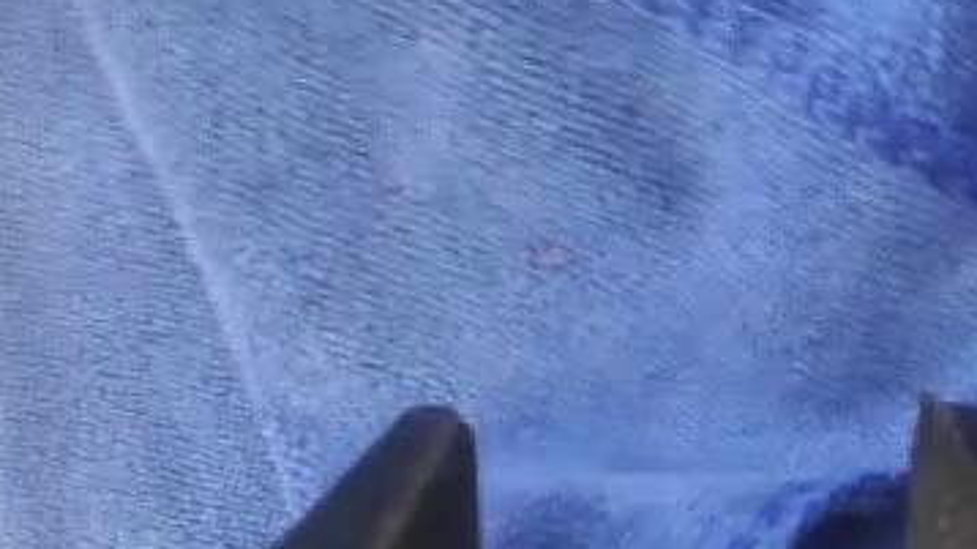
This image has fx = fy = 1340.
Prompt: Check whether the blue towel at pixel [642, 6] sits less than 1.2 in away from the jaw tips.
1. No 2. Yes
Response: 1

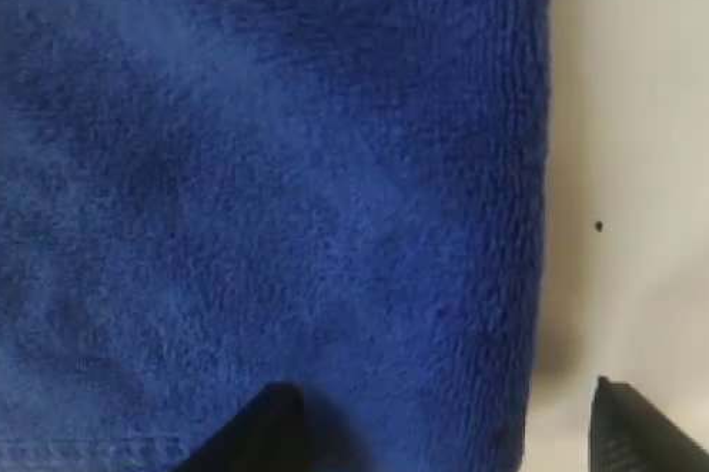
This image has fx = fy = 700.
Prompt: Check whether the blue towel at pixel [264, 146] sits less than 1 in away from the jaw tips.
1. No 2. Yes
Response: 1

